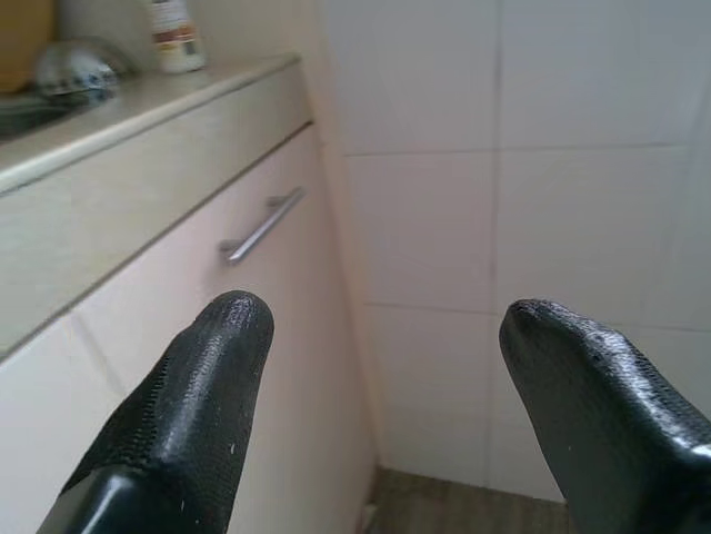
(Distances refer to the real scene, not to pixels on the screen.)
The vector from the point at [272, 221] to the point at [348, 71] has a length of 21.6 centimetres.
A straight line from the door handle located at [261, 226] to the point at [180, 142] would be 11.0 centimetres long.
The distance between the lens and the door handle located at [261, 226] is 43.9 centimetres.
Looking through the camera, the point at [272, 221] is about 45.1 centimetres away.
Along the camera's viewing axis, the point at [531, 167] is 52.9 centimetres out.
